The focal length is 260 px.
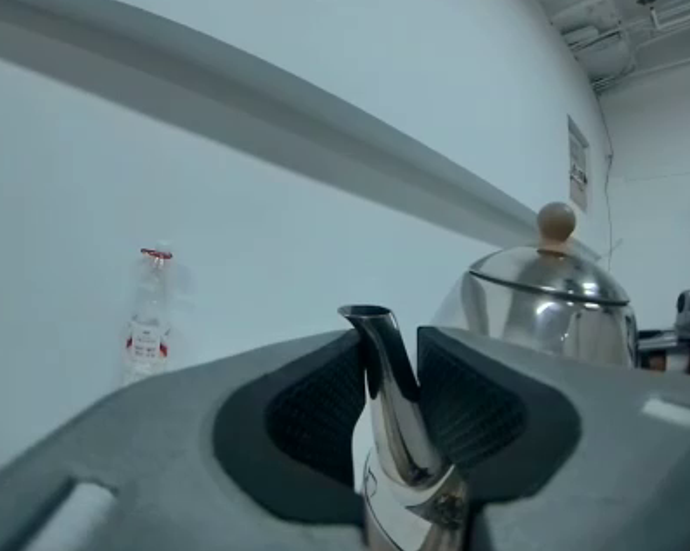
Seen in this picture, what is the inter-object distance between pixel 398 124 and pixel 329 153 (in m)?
0.20

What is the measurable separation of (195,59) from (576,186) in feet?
6.08

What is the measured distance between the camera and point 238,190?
1.897 ft

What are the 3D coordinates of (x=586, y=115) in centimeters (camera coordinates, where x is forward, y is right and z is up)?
(117.6, 177.6, 109.6)

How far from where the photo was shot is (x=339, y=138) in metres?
0.65

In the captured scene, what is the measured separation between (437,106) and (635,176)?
2131 mm

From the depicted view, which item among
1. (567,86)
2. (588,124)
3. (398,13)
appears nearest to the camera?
(398,13)

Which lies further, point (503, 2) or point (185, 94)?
point (503, 2)

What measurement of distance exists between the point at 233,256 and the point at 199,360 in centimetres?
25.8

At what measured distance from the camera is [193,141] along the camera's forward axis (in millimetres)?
514

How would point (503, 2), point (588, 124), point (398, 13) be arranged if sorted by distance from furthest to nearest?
1. point (588, 124)
2. point (503, 2)
3. point (398, 13)

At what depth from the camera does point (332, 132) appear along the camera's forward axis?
0.64 metres

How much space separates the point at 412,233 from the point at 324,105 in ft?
1.54

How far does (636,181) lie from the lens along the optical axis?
1188mm

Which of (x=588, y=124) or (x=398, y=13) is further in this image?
(x=588, y=124)

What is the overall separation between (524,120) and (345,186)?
0.81 metres

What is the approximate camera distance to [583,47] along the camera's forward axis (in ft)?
3.29

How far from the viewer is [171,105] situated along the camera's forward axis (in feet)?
1.55

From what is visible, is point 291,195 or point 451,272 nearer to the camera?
point 291,195

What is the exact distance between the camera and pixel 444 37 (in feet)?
1.79

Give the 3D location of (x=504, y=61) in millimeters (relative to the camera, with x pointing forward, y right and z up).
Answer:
(685, 623, 832)

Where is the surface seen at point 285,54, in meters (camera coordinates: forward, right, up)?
(0.400, -0.137, 0.420)

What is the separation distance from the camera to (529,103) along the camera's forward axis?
2.572 ft
